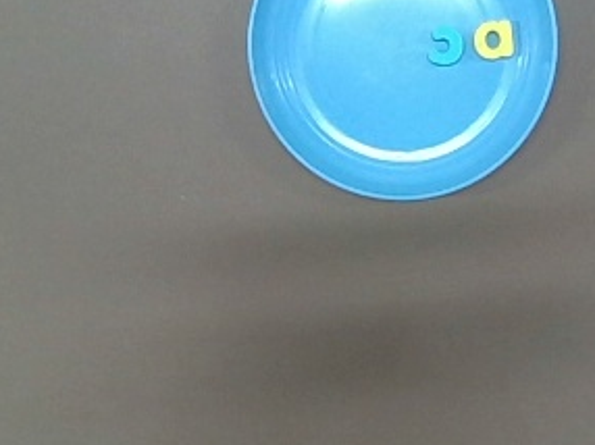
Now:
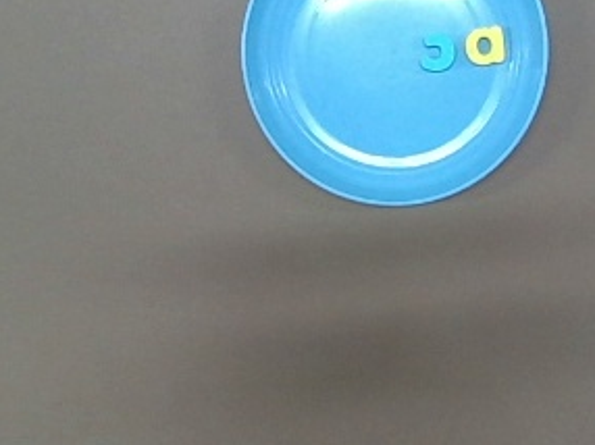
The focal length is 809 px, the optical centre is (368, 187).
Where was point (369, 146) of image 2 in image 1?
[375, 140]
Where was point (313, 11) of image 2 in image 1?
[320, 3]
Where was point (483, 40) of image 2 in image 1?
[492, 34]
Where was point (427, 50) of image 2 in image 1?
[435, 44]
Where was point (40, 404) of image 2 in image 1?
[43, 396]
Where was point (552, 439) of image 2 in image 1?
[556, 435]
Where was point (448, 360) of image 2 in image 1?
[453, 356]
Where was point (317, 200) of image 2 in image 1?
[323, 194]
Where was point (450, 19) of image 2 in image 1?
[458, 13]
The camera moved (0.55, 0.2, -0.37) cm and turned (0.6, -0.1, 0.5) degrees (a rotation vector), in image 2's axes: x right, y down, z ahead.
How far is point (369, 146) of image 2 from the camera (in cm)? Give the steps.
In image 1: (375, 140)
Lens distortion: small
Corrected for the turn = (375, 140) rotated by (-0.6, 0.1, -0.5) degrees = (376, 148)
Parallax in x = 376 - 369 = 7 px, too small to triangulate
Estimated depth ≈ 54.9 cm
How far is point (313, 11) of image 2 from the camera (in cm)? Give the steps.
In image 1: (320, 3)
Lens distortion: small
Corrected for the turn = (320, 3) rotated by (-0.6, 0.1, -0.5) degrees = (320, 12)
Parallax in x = 320 - 313 = 7 px, too small to triangulate
Estimated depth ≈ 53.5 cm
